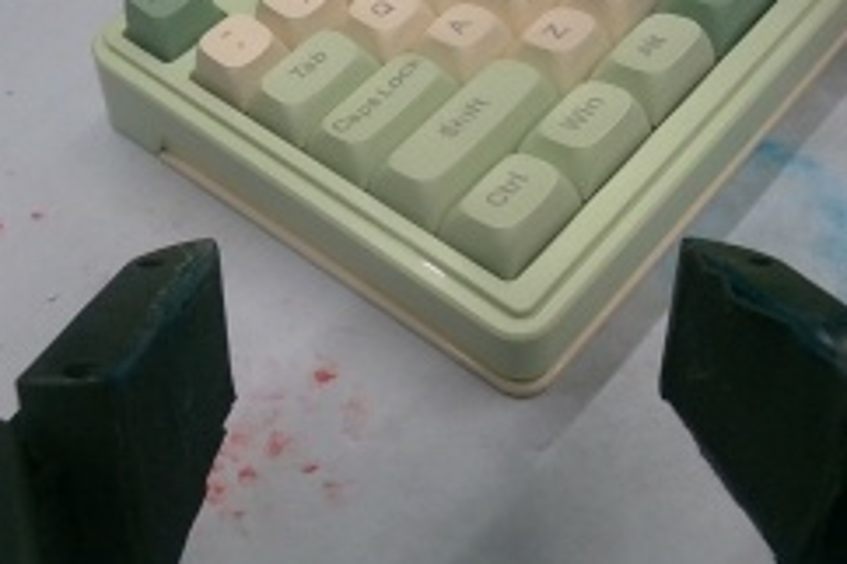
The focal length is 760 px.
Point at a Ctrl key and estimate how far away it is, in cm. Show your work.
Location: (516, 211)
Edges: (471, 255), (555, 170)
Size in the image = √((555 - 471)² + (255 - 170)²) = 120 px
True size ≈ 2.2 cm
Depth = focal length · true size / size in the image = 760 · 2.2 / 120 = 13.9 cm
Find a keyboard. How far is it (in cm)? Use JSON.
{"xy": [467, 99], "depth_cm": 15.4}
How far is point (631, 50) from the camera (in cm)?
15.4
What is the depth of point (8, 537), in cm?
6.3
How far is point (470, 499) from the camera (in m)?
0.142
